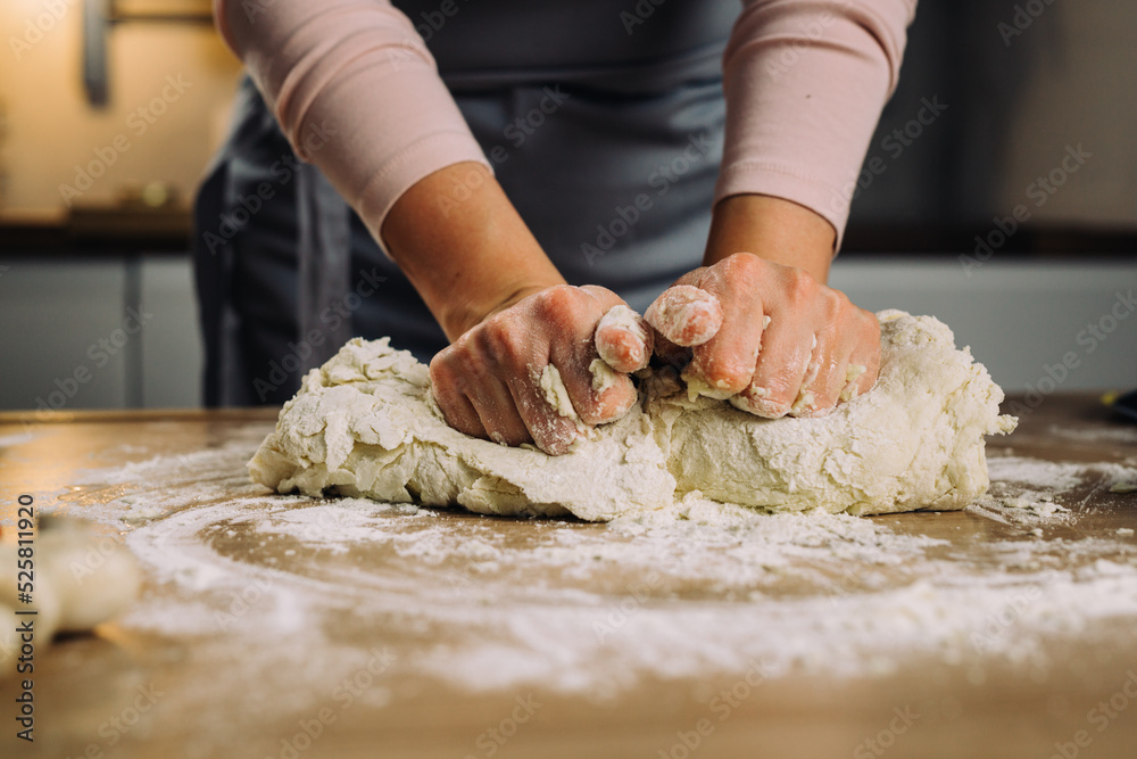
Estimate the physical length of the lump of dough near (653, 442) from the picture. 320 mm
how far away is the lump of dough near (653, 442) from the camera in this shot 536 mm
